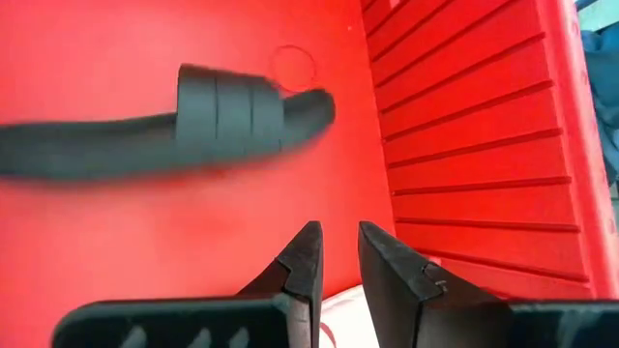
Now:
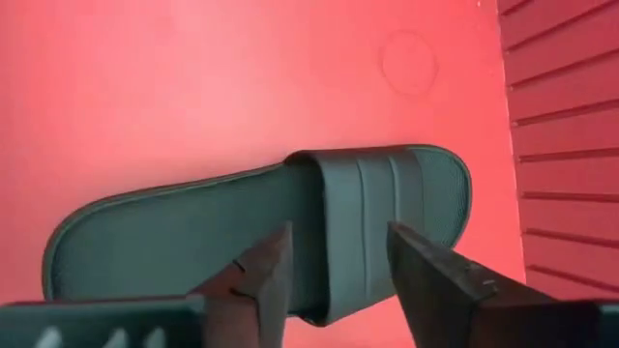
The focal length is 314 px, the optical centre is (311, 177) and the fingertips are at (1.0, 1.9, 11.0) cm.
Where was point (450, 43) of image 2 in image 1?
[327, 55]
